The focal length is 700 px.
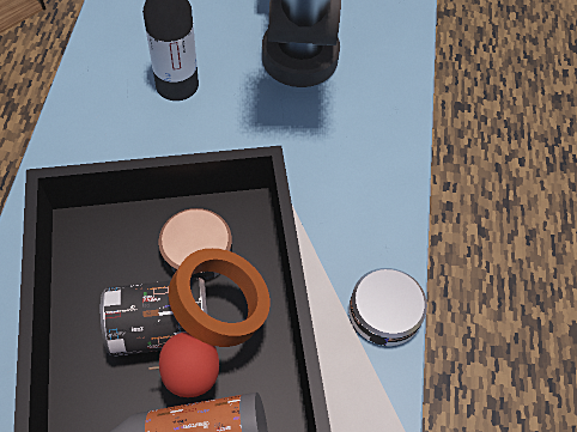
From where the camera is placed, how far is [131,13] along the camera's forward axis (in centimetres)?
104.0

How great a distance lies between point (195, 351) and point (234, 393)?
100 mm

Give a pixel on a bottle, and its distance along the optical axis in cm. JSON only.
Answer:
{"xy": [169, 26], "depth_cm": 84.2}

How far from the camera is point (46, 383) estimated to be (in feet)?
2.451

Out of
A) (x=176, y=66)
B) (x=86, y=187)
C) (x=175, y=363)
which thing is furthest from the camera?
(x=176, y=66)

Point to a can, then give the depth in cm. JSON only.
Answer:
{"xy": [141, 316], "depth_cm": 72.6}

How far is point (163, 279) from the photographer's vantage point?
826 mm

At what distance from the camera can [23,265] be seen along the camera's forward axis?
2.455ft

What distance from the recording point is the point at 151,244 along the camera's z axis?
33.39 inches

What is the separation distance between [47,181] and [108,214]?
88 millimetres

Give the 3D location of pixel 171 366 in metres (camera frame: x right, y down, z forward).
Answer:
(-0.114, 0.147, 0.686)

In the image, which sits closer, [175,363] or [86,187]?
[175,363]

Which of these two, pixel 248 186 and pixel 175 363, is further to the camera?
pixel 248 186

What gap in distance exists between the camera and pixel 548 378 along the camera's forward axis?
60.66 inches

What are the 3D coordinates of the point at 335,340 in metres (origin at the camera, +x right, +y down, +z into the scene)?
(0.054, 0.142, 0.803)

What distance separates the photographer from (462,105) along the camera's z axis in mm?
1906

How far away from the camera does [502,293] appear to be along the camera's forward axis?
64.39 inches

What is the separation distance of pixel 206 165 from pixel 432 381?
90.4 cm

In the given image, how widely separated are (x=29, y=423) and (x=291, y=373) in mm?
275
